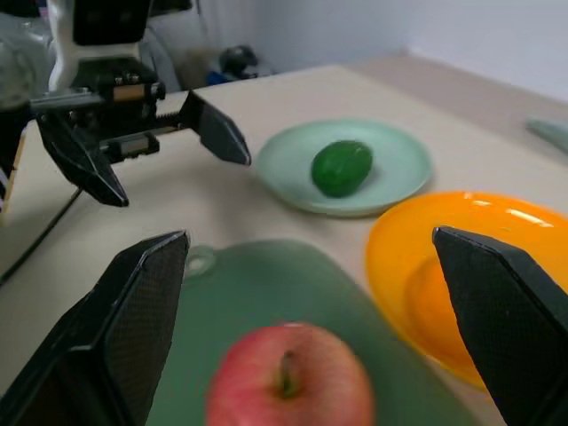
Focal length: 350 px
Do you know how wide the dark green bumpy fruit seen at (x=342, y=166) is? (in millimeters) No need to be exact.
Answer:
65
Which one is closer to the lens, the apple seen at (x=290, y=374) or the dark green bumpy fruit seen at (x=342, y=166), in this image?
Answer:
apple
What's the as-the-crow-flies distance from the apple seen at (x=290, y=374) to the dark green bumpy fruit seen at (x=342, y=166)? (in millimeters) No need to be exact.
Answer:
231
